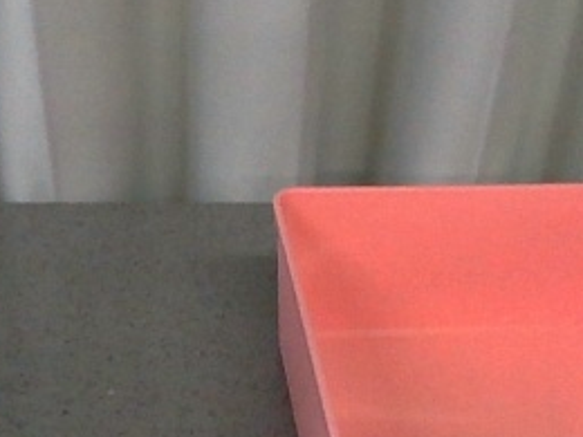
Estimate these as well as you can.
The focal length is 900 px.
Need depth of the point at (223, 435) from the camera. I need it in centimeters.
49.3
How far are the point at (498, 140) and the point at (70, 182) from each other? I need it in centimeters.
33.4
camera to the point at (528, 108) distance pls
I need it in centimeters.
70.6
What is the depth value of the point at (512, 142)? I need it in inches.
28.3
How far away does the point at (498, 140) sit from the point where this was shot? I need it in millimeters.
708
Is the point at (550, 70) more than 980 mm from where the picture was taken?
no
